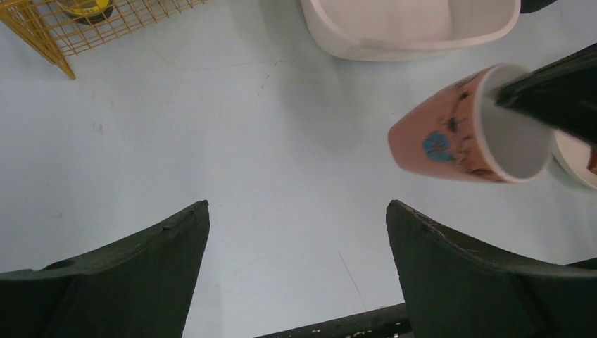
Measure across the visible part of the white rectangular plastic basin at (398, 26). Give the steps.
Actual size ≈ 23.9 cm
Opposite edges: (310, 30), (510, 30)
Size in pixels = 510 − 310 = 200 px
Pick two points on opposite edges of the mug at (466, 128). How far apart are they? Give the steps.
Actual size ≈ 7.3 cm
Opposite edges: (448, 86), (489, 181)
Size in pixels = √((489 − 448)² + (181 − 86)²) = 103 px
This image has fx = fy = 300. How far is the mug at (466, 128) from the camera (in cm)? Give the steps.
Depth = focal length × actual size / size in pixels = 300 × 7.3 / 103 = 21.3 cm
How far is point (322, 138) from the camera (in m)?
0.37
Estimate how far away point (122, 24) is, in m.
0.33
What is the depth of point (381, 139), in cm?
38.6
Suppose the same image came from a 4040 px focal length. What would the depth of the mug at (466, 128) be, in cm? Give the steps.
Depth = focal length × actual size / size in pixels = 4040 × 7.3 / 103 = 286.3 cm
